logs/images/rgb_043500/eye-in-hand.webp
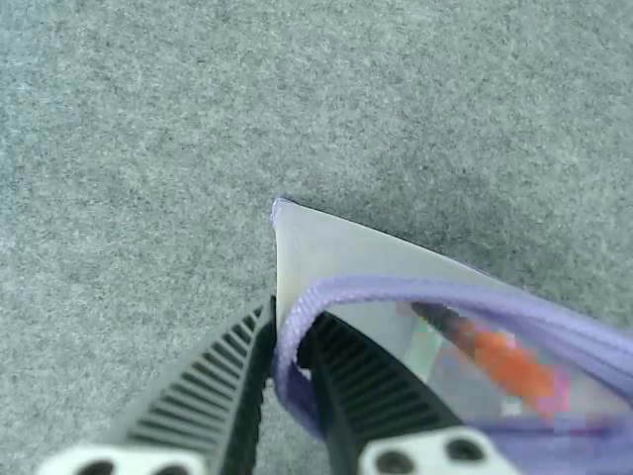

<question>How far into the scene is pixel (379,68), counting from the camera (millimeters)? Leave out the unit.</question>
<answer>323</answer>
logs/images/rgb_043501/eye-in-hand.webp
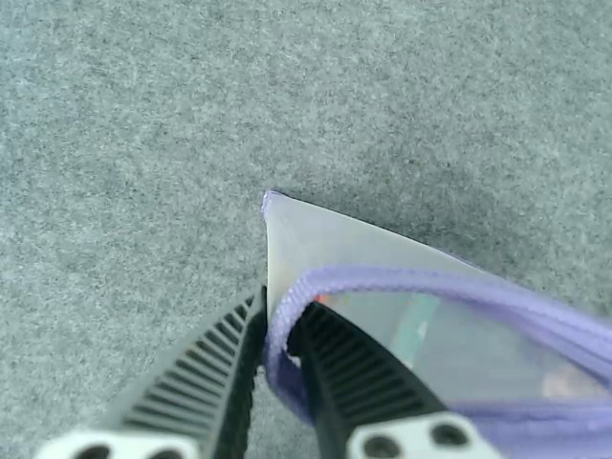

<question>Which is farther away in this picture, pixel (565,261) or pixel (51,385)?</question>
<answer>pixel (565,261)</answer>
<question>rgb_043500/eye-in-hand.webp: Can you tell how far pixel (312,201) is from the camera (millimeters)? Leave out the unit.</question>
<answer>304</answer>
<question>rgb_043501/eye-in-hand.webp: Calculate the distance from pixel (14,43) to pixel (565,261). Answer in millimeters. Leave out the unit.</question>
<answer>421</answer>
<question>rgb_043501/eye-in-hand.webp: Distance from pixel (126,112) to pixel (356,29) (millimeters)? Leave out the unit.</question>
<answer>176</answer>
